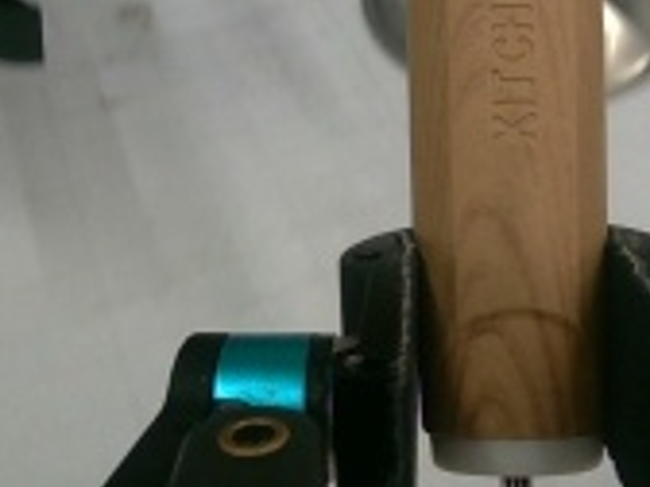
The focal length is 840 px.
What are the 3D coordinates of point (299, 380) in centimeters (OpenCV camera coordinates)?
(-0.2, 1.1, 7.0)

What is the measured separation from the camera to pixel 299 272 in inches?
11.57

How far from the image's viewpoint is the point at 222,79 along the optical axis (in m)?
0.357

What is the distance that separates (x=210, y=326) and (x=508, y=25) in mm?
212

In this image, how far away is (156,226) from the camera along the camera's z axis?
1.028 ft

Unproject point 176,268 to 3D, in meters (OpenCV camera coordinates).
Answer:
(-0.051, 0.009, 0.301)

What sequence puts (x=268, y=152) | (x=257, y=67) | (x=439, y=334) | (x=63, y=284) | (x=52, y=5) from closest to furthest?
(x=439, y=334) < (x=63, y=284) < (x=268, y=152) < (x=257, y=67) < (x=52, y=5)

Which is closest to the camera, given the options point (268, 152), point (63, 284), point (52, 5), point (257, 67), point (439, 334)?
point (439, 334)

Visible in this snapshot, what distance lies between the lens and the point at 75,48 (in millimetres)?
378

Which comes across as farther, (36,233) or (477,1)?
(36,233)

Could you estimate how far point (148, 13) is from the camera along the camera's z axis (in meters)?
0.387

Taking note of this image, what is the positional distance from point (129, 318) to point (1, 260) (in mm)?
56

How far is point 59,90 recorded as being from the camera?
36.2 cm

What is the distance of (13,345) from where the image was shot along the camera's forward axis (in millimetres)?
289

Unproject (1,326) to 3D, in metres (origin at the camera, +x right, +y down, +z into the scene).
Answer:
(-0.107, 0.028, 0.295)

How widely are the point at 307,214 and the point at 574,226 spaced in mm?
227

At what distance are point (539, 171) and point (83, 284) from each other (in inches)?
9.51

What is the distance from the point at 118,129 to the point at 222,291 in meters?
0.093

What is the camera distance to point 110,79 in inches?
14.29

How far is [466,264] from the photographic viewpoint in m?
0.085

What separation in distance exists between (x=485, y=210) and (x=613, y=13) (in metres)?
0.302

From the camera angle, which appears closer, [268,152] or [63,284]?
[63,284]
